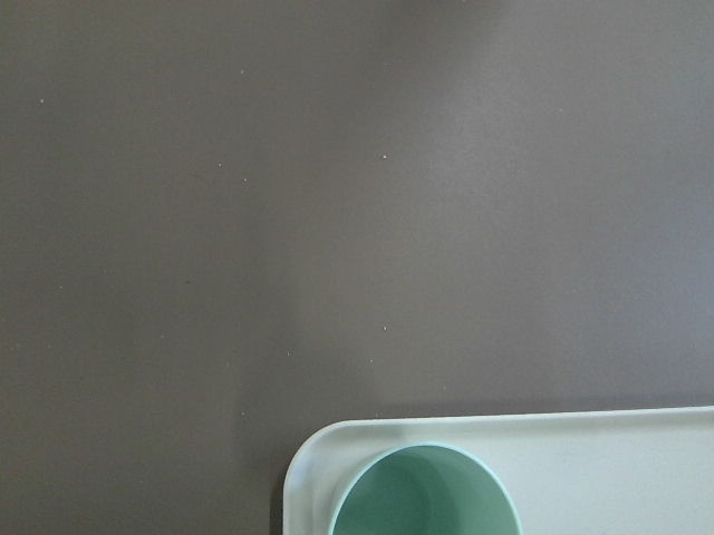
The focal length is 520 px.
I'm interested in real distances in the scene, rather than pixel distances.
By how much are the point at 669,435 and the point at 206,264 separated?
28.6 centimetres

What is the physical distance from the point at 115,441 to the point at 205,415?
4.5 centimetres

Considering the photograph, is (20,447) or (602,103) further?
(602,103)

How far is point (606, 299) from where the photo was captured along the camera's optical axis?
32.2cm

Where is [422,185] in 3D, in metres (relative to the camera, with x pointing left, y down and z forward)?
(-0.040, -0.053, 0.324)

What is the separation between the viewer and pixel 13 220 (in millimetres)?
283

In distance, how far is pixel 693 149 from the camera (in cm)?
36.0

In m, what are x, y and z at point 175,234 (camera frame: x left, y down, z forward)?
(0.103, -0.020, 0.294)

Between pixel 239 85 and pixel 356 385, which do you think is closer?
pixel 356 385

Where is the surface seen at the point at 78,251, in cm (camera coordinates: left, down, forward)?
(15.3, -1.1, 28.4)

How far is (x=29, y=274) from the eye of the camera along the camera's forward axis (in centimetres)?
27.7

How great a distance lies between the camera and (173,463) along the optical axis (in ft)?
0.86

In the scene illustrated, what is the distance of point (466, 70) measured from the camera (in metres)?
0.35

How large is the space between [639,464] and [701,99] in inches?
10.30

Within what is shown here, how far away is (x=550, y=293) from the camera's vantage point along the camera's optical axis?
0.32 meters

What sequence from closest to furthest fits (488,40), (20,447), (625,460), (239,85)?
(20,447), (625,460), (239,85), (488,40)

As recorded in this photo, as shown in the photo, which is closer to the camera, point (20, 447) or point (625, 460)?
point (20, 447)

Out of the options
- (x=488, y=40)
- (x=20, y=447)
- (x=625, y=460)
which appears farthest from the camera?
(x=488, y=40)

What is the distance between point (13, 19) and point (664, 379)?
45.2 cm

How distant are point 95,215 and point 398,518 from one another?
0.764 ft

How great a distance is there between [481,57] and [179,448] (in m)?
0.31

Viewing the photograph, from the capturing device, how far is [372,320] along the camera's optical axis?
29.7 cm

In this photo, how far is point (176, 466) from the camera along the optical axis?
0.26 metres
